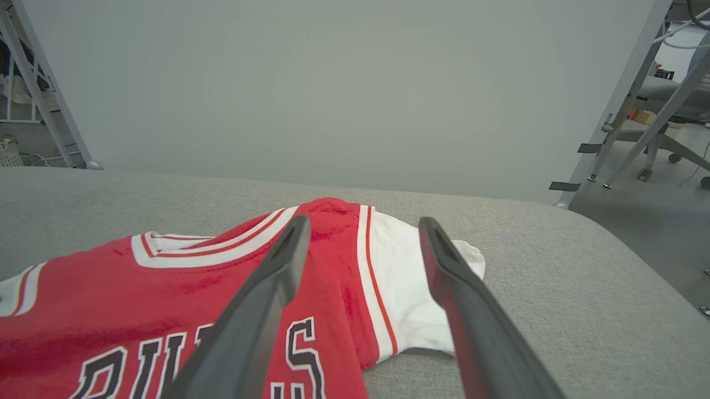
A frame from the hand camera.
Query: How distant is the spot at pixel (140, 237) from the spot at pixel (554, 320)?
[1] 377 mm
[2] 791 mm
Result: 1
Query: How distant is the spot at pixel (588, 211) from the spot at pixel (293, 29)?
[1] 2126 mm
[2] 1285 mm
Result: 2
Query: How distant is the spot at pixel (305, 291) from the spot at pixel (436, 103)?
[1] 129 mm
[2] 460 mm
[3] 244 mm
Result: 2
